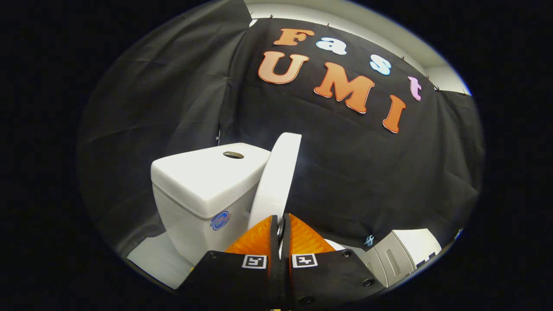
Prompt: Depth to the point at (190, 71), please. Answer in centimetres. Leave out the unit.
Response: 59.4

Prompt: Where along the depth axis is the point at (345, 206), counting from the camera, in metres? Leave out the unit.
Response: 1.039

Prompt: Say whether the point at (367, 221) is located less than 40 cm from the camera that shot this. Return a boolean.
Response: false

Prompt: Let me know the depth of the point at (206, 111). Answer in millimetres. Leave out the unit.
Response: 919

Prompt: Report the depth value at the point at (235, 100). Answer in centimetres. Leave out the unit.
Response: 108.7

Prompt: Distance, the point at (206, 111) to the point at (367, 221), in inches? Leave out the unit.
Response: 71.5

